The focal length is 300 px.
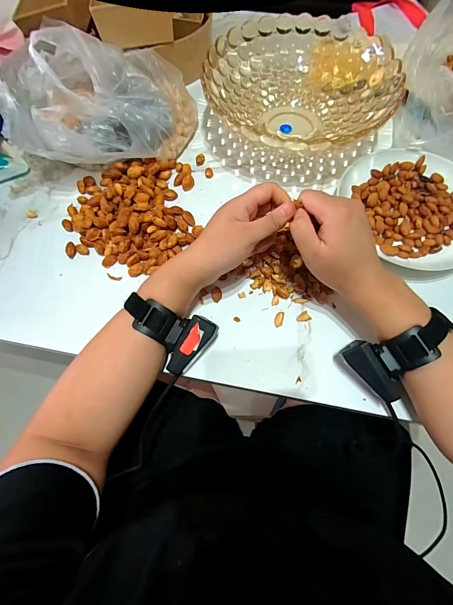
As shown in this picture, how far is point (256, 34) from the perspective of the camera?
19.72 inches

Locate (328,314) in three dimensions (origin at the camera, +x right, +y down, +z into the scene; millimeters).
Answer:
(132, 15, 393)

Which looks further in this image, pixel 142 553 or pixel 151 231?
pixel 151 231

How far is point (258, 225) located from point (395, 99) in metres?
0.295

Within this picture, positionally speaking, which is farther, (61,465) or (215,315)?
(215,315)

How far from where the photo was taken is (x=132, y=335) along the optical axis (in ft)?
1.036

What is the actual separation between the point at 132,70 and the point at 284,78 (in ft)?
0.832

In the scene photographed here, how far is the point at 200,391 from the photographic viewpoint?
553mm

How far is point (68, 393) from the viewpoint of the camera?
11.98 inches

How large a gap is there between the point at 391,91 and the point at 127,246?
0.434 meters

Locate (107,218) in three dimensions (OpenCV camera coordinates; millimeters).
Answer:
(-165, -118, 425)

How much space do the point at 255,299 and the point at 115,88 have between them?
377 mm

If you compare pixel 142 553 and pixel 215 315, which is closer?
pixel 142 553

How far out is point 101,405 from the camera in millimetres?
303

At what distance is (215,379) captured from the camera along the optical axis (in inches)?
14.29

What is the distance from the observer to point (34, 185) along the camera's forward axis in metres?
0.479

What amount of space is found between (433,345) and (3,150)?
65.5 cm

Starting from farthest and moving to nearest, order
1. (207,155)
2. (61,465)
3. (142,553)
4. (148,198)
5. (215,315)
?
(207,155) > (148,198) > (215,315) > (61,465) > (142,553)

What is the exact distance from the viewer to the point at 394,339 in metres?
0.312

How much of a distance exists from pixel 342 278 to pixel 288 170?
0.835 feet

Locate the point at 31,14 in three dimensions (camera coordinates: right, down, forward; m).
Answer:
(-0.327, -0.481, 0.510)

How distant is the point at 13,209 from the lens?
462mm

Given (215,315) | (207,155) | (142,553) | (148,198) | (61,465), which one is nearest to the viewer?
(142,553)
